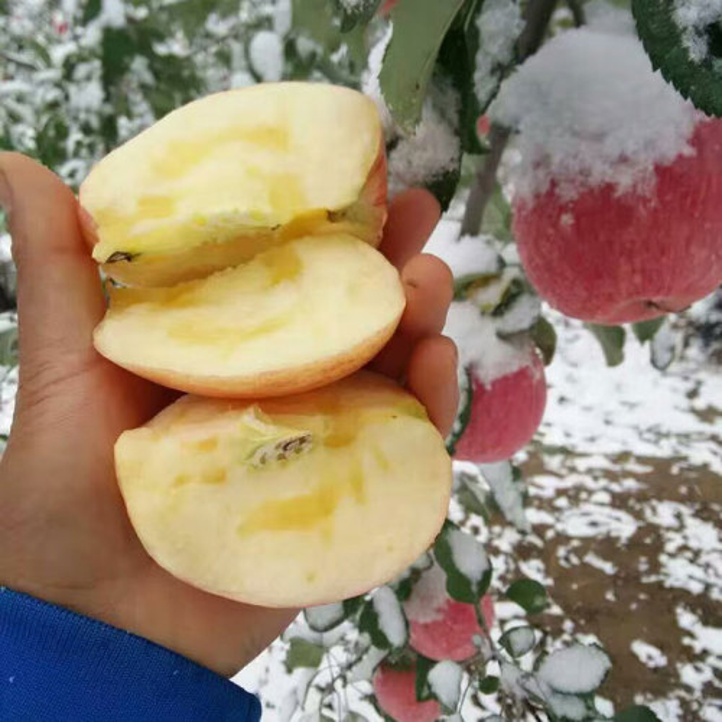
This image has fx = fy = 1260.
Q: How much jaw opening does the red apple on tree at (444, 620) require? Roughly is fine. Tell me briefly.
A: 7 cm or so.
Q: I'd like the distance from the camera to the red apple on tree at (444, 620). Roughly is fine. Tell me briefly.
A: I'd estimate 94 cm.
